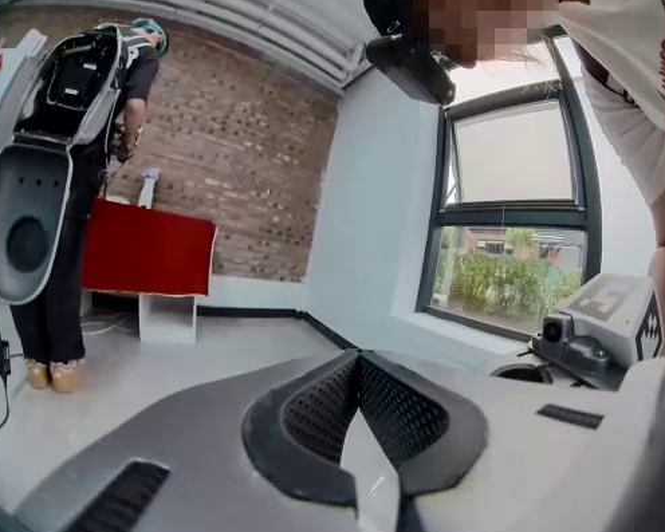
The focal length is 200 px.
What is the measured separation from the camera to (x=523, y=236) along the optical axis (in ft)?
2.770

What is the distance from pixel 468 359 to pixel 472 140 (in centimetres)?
146.3

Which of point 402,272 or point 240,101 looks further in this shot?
point 240,101

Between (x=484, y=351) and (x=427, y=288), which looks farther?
(x=427, y=288)

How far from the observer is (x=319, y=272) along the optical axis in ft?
6.218

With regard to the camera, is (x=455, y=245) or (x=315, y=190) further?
(x=315, y=190)

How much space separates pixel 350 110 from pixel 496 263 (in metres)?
2.091

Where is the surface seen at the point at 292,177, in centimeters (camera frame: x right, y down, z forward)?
(-40.7, -87.3, 188.9)

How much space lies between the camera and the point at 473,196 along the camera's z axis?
110.8 centimetres

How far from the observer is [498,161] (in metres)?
0.954

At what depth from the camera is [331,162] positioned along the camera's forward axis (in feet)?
6.547

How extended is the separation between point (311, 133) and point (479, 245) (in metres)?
1.939

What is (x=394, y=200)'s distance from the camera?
121.8 cm

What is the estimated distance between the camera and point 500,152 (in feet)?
3.057

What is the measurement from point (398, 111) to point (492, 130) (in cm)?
72.3

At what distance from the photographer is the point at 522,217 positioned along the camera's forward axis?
78.6 cm

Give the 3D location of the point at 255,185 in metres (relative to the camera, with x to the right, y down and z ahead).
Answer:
(-0.712, -0.717, 1.710)
